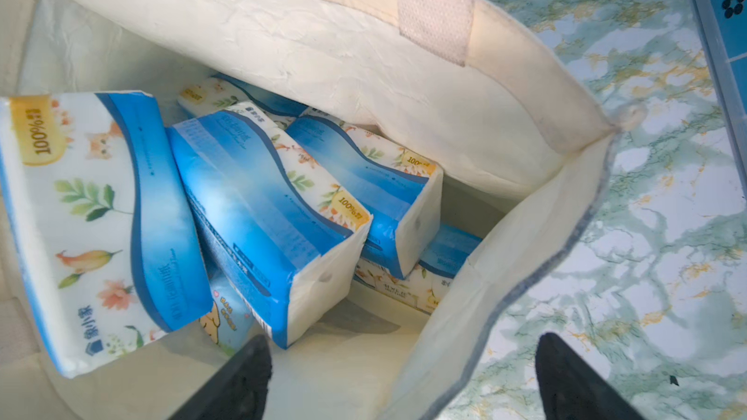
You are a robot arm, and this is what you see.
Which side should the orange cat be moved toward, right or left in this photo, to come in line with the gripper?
Right.
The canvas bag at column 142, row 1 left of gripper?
Yes.
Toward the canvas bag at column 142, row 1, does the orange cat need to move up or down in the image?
Up.
